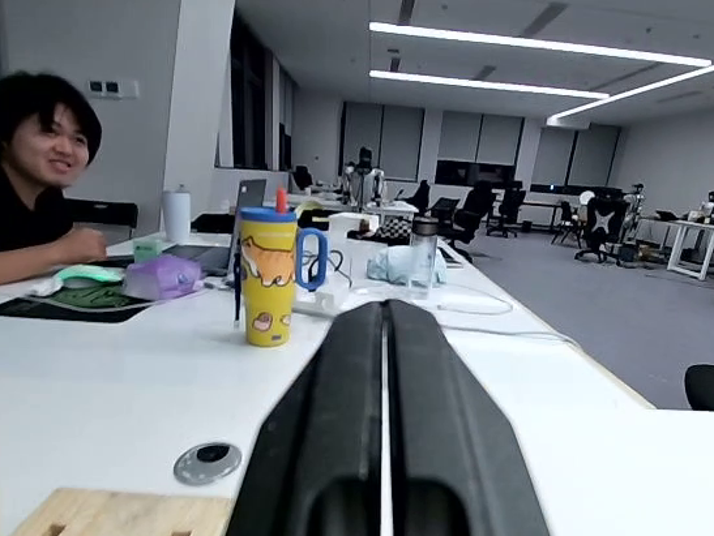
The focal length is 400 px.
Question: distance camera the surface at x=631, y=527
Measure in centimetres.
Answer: 31 centimetres

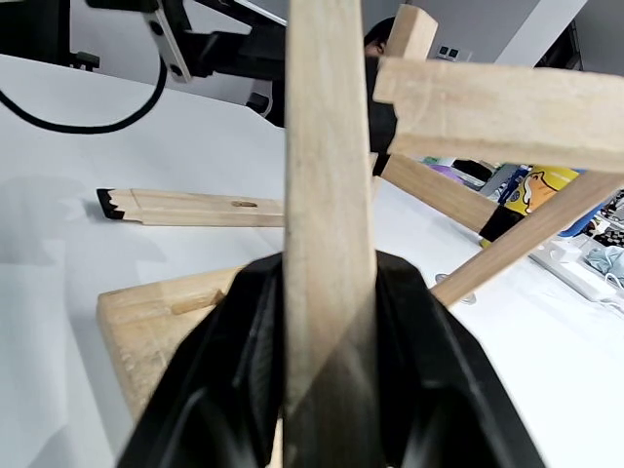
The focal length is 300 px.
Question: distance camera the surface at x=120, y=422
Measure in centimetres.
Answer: 15 centimetres

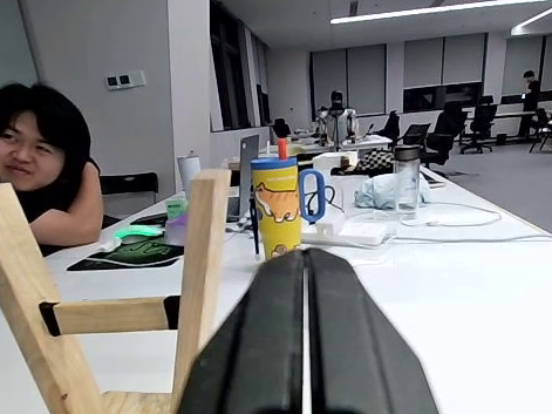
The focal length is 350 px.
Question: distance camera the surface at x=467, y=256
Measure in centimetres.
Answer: 64 centimetres

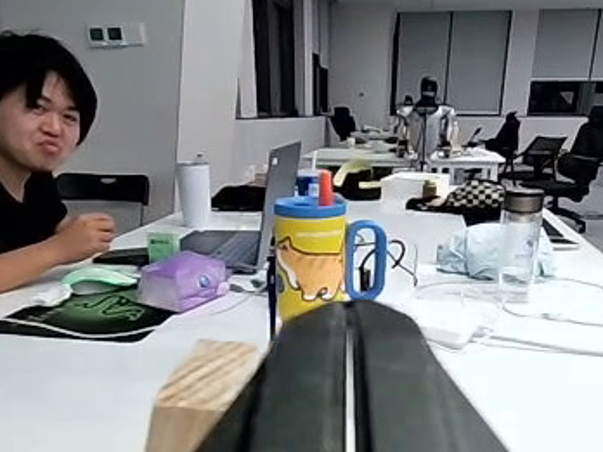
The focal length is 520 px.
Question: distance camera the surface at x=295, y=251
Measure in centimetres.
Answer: 57 centimetres

